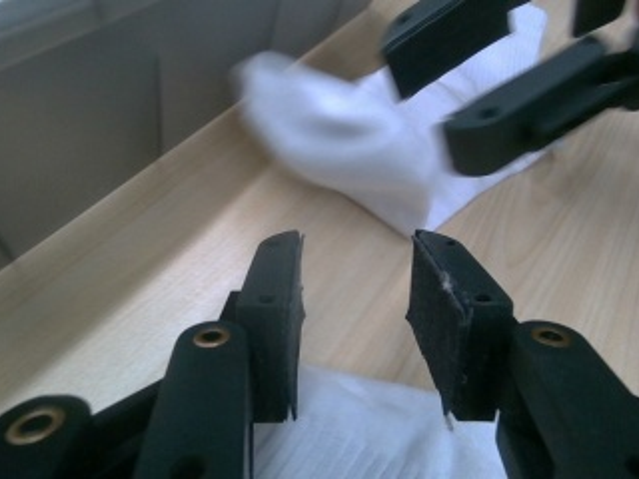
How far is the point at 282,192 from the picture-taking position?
0.172m

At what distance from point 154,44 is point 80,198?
0.055m

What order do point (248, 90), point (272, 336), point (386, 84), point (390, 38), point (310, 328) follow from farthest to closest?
point (386, 84), point (248, 90), point (310, 328), point (390, 38), point (272, 336)

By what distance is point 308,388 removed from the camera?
138 millimetres

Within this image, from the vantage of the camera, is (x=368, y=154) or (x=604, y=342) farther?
(x=604, y=342)

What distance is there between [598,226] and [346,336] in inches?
5.78

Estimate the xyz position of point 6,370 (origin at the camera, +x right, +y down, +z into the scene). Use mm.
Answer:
(-86, 36, 118)

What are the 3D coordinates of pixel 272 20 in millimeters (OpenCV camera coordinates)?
(-18, -83, 164)

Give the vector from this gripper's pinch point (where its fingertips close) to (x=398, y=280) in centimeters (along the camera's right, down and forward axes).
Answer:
(2.2, 0.8, 5.3)

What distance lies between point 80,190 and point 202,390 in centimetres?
10.3

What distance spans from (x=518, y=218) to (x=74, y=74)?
0.182 metres

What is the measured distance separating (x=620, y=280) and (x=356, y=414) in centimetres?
14.4

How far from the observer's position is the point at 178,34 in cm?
12.2

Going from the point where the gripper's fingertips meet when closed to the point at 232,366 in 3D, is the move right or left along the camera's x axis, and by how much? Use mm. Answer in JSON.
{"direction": "left", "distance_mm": 21}

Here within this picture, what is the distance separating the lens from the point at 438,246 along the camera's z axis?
0.094 meters

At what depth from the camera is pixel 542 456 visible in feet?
0.209

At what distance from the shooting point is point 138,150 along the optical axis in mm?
147

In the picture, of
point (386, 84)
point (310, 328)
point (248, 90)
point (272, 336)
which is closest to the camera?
point (272, 336)

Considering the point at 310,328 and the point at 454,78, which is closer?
the point at 310,328

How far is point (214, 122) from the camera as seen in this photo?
18.0 centimetres

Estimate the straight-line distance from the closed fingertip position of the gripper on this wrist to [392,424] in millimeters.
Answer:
59

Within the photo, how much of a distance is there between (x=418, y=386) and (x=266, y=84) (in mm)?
122

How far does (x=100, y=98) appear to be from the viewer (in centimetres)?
11.3

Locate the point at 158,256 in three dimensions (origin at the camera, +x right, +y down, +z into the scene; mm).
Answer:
(-54, 6, 146)

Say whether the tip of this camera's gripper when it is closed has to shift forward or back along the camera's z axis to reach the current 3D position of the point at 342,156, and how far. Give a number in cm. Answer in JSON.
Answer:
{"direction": "forward", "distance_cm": 4.3}

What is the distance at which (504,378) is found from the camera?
0.076 metres

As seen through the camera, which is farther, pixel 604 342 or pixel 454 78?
pixel 454 78
